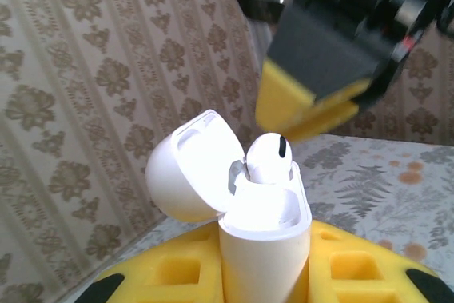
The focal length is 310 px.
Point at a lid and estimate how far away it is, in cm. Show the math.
Location: (193, 166)
Edges: (171, 133), (223, 212)
Apparent size = √((223 − 171)² + (212 − 133)²) = 95 px
True size ≈ 2.0 cm
Distance from the camera = focal length × true size ÷ apparent size = 310 × 2.0 ÷ 95 = 6.5 cm
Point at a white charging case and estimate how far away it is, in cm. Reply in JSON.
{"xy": [264, 244], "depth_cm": 6.2}
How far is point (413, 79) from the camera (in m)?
0.686
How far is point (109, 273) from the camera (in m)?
0.065
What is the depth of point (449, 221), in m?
0.462
